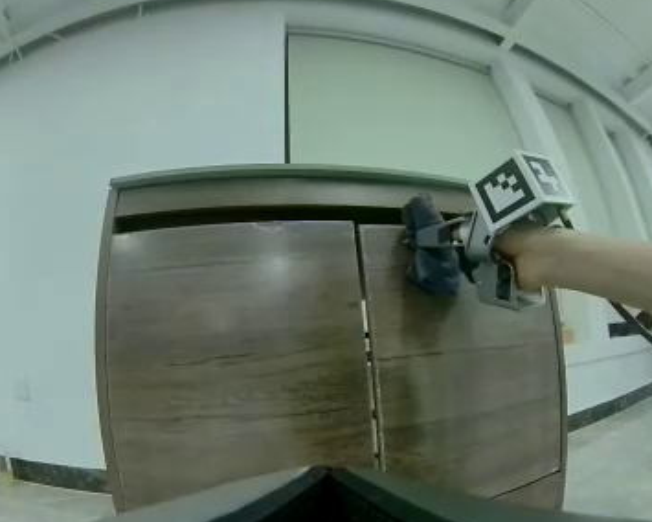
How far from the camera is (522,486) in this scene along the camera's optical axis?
30.9 cm

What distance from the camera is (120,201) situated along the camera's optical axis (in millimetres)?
377

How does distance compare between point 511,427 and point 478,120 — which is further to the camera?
point 478,120

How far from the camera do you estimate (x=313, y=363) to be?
341 mm

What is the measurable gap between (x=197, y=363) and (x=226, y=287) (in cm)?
10.7

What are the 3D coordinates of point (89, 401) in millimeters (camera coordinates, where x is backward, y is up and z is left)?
(-676, -428, 814)

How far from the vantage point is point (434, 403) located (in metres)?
0.343

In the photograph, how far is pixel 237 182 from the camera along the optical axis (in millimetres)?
413

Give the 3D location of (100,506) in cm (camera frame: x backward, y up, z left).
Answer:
(-48.5, -71.1, 72.2)

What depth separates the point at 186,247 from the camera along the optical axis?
1.206ft

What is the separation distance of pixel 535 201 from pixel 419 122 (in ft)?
4.749

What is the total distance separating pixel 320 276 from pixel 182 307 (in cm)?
19.1

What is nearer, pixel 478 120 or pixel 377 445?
pixel 377 445

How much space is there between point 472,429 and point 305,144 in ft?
4.145

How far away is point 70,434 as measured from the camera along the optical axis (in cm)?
61.9

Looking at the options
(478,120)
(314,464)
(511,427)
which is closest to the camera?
(314,464)

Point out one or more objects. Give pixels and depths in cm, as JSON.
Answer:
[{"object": "cloth", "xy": [428, 252], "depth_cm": 38.5}]

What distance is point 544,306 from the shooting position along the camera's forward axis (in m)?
0.433
